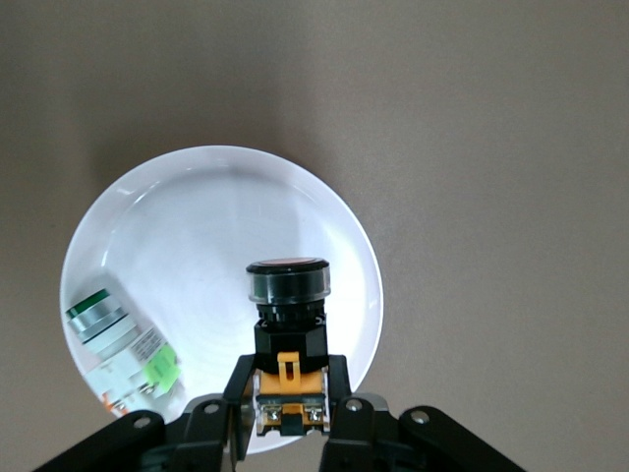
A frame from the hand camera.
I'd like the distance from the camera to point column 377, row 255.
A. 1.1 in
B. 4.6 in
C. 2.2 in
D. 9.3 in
D
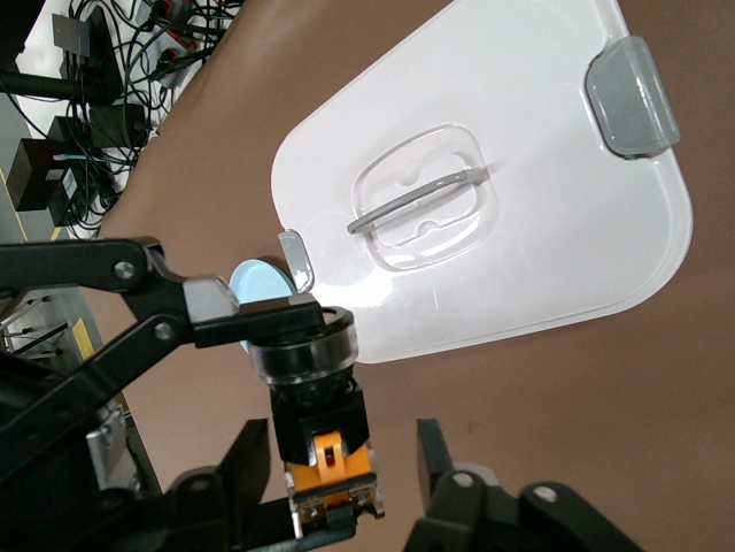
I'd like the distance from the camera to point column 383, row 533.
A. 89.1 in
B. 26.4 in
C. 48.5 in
B
